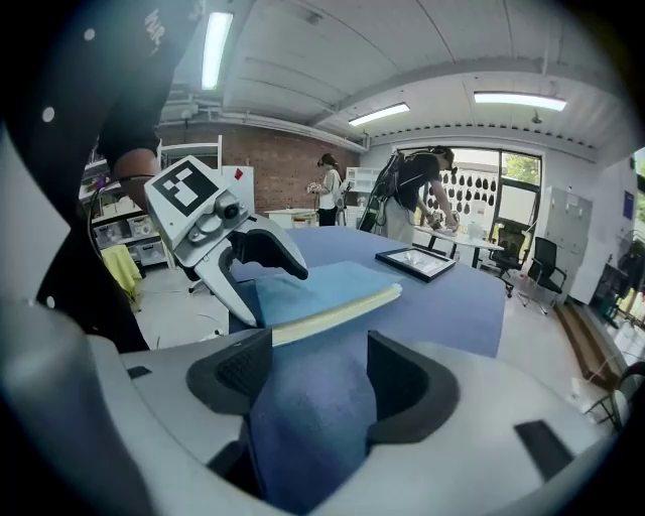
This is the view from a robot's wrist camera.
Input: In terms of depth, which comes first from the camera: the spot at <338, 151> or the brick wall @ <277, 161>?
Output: brick wall @ <277, 161>
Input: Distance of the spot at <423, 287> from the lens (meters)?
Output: 0.261
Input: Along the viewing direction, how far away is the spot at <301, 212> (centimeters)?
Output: 275.1
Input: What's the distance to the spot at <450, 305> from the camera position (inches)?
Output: 8.1
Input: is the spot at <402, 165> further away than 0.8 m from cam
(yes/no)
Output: yes
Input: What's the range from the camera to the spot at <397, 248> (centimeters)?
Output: 49.5
